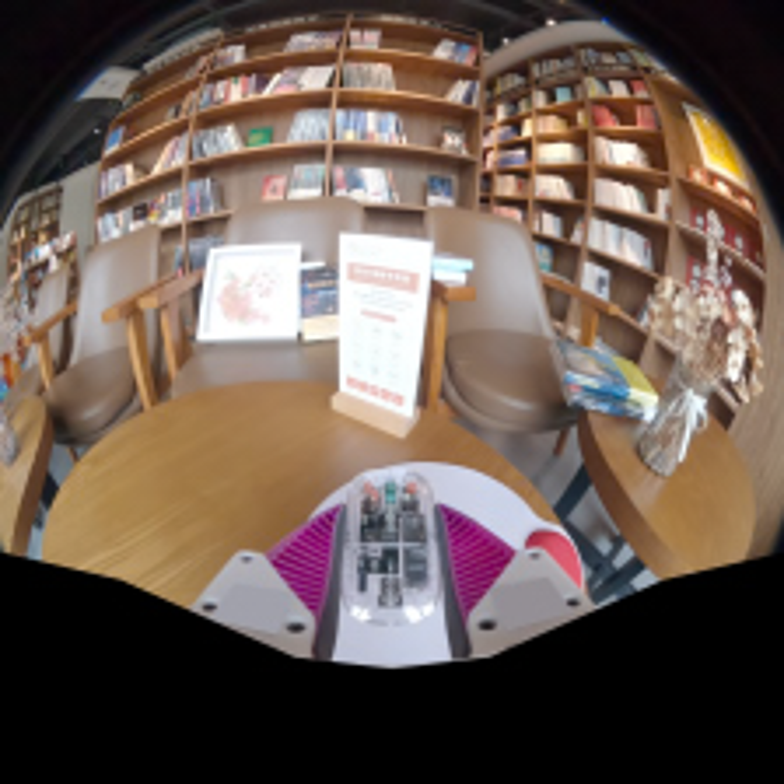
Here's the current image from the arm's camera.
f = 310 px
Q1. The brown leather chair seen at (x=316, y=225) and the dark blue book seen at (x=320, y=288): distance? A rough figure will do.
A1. 224 mm

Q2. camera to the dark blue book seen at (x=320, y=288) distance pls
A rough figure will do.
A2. 805 mm

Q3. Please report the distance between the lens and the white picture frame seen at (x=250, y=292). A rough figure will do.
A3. 770 mm

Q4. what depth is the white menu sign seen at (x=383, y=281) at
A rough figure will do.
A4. 294 mm

